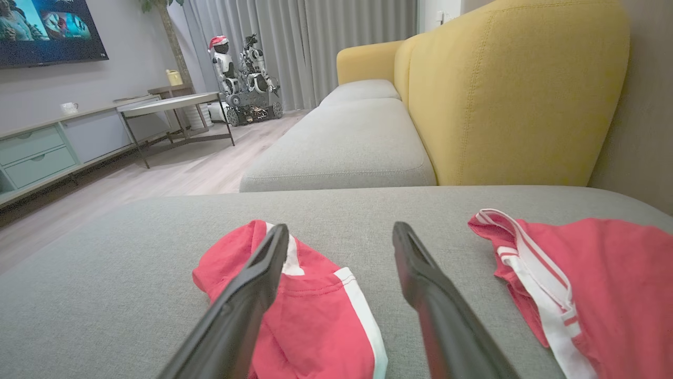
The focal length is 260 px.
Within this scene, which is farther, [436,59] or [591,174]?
[436,59]

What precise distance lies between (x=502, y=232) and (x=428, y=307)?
0.837 feet

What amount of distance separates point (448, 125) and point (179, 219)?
24.07 inches

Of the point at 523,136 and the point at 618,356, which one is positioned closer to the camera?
the point at 618,356

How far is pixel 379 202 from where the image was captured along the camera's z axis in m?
0.434

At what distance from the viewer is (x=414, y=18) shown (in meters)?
3.142

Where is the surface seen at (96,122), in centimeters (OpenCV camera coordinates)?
(-195.6, -71.2, 203.5)

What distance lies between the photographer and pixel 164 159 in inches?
91.32

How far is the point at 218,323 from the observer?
64mm

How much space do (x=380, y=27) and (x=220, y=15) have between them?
7.093 feet

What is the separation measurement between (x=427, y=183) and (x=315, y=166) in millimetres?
306

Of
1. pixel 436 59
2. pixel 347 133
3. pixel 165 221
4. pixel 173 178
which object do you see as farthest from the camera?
pixel 173 178

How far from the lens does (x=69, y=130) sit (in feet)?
6.005

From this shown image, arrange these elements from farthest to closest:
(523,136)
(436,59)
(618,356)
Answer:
1. (436,59)
2. (523,136)
3. (618,356)

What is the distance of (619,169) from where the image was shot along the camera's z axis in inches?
19.58

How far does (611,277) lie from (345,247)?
0.259 metres

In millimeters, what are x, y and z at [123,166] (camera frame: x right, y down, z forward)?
(-1973, -410, 2346)

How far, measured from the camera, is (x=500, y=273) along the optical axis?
10.24 inches

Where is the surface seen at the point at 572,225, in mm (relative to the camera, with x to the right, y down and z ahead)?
(272, 17, 289)

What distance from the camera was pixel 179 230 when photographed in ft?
1.416

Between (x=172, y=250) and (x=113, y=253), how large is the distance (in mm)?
112

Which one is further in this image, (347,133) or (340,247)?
(347,133)

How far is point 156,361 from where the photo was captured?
0.787 feet
